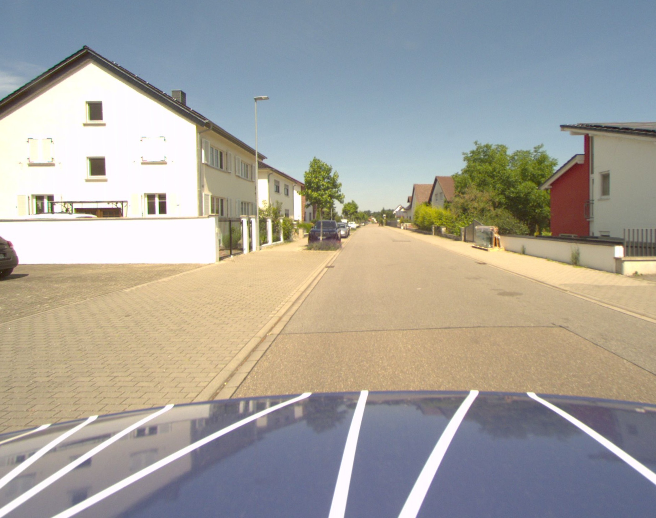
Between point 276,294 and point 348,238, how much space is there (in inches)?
896

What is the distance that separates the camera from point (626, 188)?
11.9 meters

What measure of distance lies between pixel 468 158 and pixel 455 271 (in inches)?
1216

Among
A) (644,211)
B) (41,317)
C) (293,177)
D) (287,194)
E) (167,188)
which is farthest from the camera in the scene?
(293,177)

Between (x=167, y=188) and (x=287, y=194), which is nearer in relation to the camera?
(x=167, y=188)

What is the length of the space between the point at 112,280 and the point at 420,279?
894cm

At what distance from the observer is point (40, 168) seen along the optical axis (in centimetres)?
1802

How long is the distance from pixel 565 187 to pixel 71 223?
915 inches

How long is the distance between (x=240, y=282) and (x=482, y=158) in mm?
33050

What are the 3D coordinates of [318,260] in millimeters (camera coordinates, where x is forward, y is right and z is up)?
(14547, -313, -31)

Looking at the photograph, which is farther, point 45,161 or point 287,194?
point 287,194

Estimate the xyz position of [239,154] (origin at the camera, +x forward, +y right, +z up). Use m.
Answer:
(22.56, -5.96, 7.22)

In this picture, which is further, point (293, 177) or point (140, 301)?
point (293, 177)

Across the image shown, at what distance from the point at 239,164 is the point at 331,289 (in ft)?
54.5

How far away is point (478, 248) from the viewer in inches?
653

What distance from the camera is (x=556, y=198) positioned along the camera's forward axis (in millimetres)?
17417

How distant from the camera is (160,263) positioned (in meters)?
13.1

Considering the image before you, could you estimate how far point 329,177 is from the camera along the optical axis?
751 inches

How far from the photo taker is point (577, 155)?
1479cm

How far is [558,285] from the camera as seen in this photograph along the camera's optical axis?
7.74 meters

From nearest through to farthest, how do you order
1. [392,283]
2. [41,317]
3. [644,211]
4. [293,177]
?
1. [41,317]
2. [392,283]
3. [644,211]
4. [293,177]

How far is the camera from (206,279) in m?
10.2

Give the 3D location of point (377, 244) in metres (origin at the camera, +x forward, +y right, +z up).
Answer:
(21.17, 3.37, 0.95)
